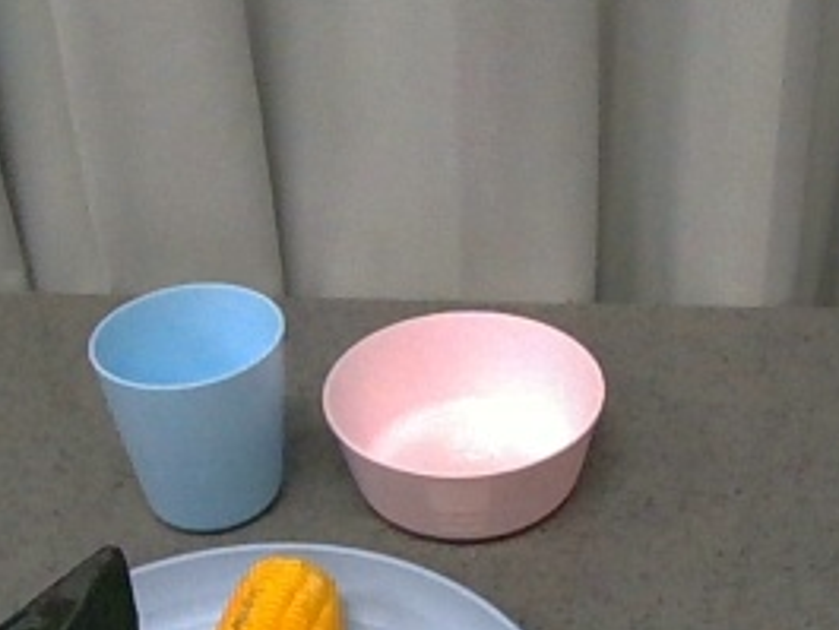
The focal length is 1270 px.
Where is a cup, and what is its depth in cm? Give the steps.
Pixel: (197, 441)
Edges: (186, 286), (186, 530)
Size in the image = 530 − 286 = 244 px
Actual size ≈ 10.2 cm
Depth = focal length × actual size ÷ size in the image = 1270 × 10.2 ÷ 244 = 53.1 cm
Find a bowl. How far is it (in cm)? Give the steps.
Pixel: (466, 409)
Edges: (330, 425), (593, 425)
Size in the image = 593 − 330 = 263 px
Actual size ≈ 11.2 cm
Depth = focal length × actual size ÷ size in the image = 1270 × 11.2 ÷ 263 = 54.1 cm
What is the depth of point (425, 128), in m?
0.639
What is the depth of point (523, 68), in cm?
62.2
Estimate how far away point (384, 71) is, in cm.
62.7
